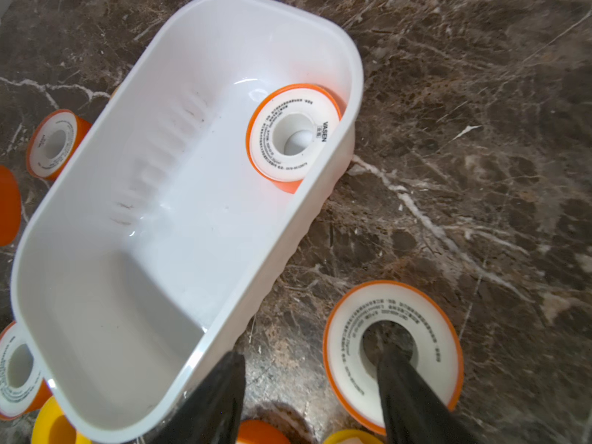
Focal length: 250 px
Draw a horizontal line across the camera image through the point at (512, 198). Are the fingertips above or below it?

below

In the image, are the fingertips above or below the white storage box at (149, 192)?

below

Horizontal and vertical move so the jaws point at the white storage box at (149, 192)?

left 14.5cm / up 1.0cm

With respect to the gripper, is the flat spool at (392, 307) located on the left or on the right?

right

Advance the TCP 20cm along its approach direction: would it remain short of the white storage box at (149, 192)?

no

